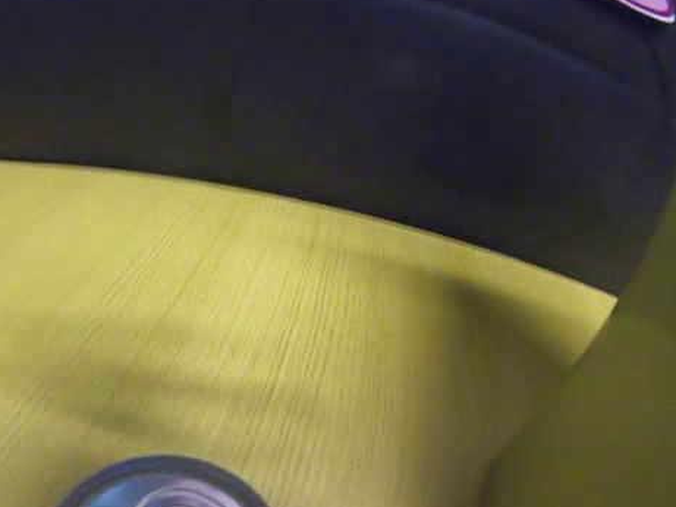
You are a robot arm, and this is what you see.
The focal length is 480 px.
Input: Estimate how far from the lens the surface at (125,315) is.
[A] 0.274 m [B] 0.484 m
Output: A
Input: Can you measure the surface at (63,317) to the surface at (170,69)?
[A] 0.158 m [B] 0.101 m [C] 0.245 m [D] 0.065 m
Output: C
Input: What's the depth to the surface at (147,211)?
[A] 0.389 m [B] 0.178 m
Output: A
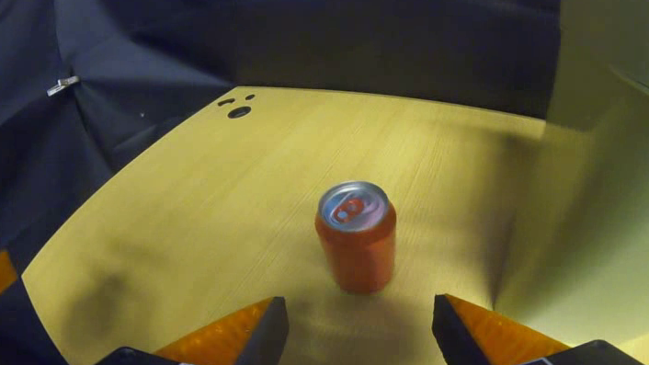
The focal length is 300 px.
Input: Estimate how far from the lens the surface at (365,106) is.
[A] 0.891 m [B] 0.548 m [C] 1.449 m [D] 2.357 m
Output: B
Input: Can you measure the surface at (426,239) to the surface at (229,294)?
[A] 0.222 m [B] 0.132 m [C] 0.374 m
Output: A
Input: What's the depth to the surface at (153,208)?
[A] 0.436 m [B] 0.726 m
Output: A
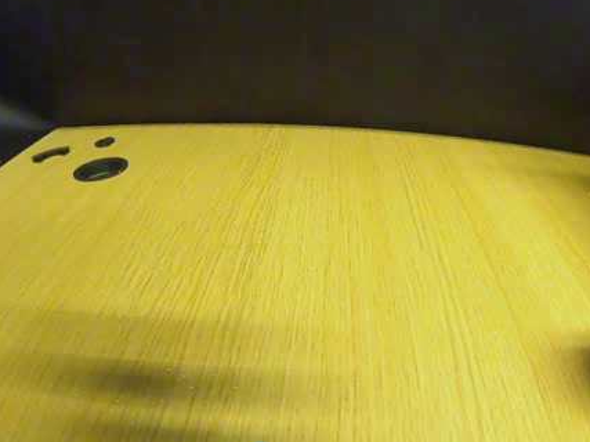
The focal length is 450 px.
Input: Estimate how far from the lens the surface at (485,46) is.
[A] 0.797 m [B] 3.625 m [C] 1.700 m [D] 0.373 m
Output: D
Input: Can you measure the surface at (167,351) to the surface at (485,46)?
[A] 0.641 m [B] 0.404 m
Output: B
Input: What's the depth to the surface at (547,232)?
[A] 0.529 m [B] 0.313 m
Output: B
